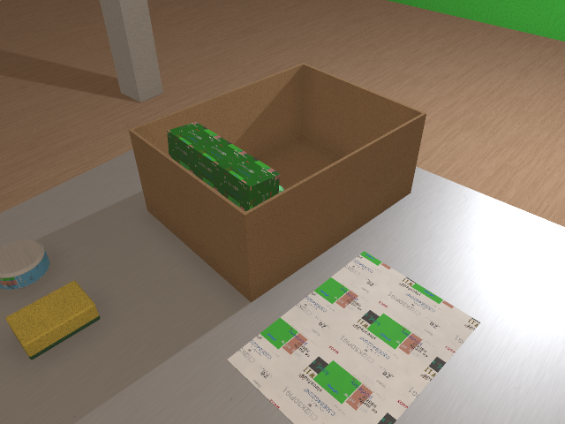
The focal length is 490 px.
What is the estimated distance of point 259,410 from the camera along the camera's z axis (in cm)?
59.9

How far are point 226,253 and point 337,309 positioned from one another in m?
0.184

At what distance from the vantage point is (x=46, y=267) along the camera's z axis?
2.548 ft

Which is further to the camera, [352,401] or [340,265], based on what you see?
[340,265]

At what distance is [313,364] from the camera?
649mm

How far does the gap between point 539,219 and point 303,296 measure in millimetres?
466

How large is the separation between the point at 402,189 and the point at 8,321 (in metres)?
0.671

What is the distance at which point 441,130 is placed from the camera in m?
2.597

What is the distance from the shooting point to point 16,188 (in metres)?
2.215

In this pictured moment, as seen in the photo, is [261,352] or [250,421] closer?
[250,421]

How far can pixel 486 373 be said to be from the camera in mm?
637

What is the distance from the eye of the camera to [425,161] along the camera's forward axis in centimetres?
236.7

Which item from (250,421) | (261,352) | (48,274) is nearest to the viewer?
(250,421)

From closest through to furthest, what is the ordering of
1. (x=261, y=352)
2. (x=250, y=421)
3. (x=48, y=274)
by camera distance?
(x=250, y=421) → (x=261, y=352) → (x=48, y=274)

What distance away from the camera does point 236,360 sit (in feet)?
2.145

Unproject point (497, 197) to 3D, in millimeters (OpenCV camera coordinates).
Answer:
(944, -64, 2141)

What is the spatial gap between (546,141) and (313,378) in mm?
2355

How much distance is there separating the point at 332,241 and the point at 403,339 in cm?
20.7

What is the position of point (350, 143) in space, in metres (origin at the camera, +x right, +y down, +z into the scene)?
(0.138, -0.140, 0.999)

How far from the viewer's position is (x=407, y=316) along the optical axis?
2.327 ft

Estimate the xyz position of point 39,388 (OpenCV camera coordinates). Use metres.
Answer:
(-0.311, 0.225, 0.624)

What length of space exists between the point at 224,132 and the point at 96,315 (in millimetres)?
414

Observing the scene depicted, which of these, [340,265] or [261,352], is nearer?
[261,352]
